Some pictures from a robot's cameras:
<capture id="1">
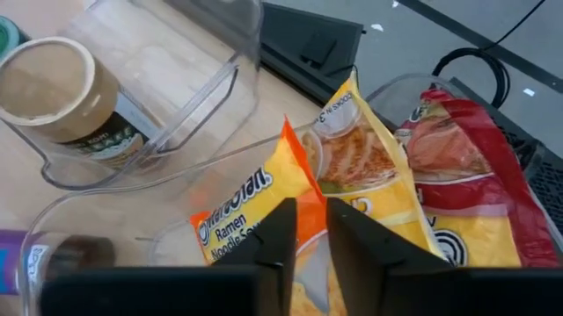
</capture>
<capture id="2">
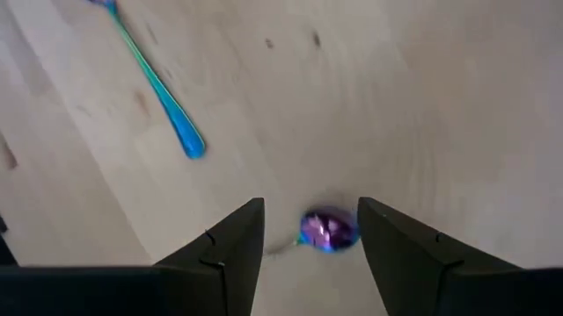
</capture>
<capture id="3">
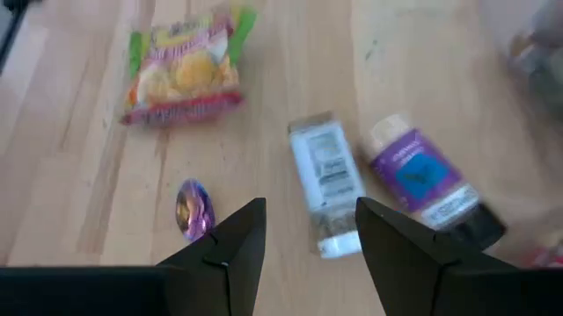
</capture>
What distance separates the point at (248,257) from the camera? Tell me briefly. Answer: Looks like 76 mm.
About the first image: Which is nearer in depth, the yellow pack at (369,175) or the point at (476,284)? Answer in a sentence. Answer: The point at (476,284) is closer to the camera.
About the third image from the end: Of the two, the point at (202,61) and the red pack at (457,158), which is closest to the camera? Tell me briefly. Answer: The red pack at (457,158), it seems.
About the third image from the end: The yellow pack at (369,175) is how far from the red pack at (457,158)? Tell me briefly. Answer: Around 44 mm.
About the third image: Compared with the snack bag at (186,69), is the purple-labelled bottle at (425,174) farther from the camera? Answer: No.
